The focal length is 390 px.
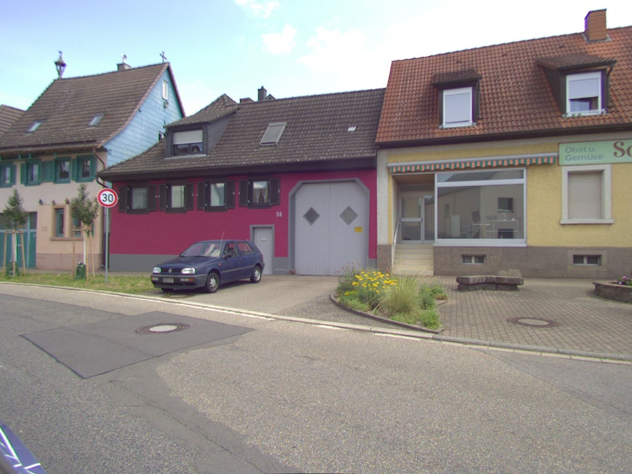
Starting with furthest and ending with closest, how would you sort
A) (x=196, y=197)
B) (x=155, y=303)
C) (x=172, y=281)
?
(x=196, y=197), (x=172, y=281), (x=155, y=303)

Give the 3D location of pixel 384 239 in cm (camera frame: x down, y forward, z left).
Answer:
(8, 1465, -255)

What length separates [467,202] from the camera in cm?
1758

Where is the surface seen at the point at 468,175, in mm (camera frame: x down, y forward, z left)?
(-2368, 15643, -6026)

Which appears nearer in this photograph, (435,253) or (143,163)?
(435,253)

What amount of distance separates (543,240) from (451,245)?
113 inches

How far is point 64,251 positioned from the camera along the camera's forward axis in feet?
64.4

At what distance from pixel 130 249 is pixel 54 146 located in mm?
6820

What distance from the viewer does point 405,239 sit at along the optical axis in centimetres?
1663

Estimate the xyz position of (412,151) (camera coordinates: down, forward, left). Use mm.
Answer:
(-3047, 14402, -3506)

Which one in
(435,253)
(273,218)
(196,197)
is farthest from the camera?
(196,197)

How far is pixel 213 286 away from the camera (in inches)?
418

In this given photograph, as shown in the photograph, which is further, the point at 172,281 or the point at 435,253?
the point at 435,253

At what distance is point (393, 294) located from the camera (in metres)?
7.32

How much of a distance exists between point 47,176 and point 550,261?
906 inches

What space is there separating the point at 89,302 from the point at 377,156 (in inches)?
409

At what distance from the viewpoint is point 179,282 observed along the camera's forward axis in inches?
395

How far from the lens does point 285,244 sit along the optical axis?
15887mm

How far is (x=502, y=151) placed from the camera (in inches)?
529

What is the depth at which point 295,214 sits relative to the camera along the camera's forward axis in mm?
16017

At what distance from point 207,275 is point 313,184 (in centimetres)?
682

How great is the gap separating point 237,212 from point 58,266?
10.4 metres

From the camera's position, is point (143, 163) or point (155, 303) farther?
point (143, 163)
